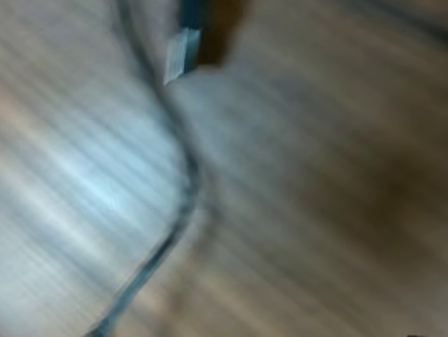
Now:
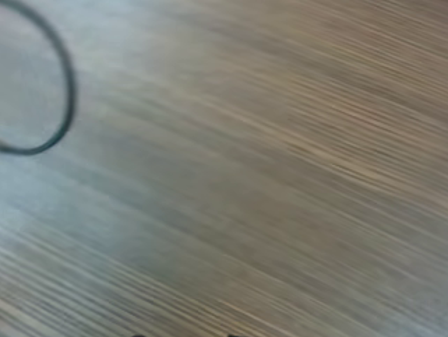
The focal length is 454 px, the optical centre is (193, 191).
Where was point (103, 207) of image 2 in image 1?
out of view
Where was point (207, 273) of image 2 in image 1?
out of view
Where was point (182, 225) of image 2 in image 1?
out of view
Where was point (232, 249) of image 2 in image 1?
out of view
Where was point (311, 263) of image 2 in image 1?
out of view
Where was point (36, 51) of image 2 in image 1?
out of view
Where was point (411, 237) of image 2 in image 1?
out of view
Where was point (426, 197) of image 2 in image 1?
out of view
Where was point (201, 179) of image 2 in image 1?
out of view
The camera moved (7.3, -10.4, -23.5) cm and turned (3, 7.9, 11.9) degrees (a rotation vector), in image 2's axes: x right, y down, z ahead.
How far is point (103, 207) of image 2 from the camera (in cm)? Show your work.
Match in image 1: out of view, so can't triangulate
Depth ≈ 33.8 cm
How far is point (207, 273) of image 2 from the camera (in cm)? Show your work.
Match in image 1: out of view, so can't triangulate
Depth ≈ 32.7 cm
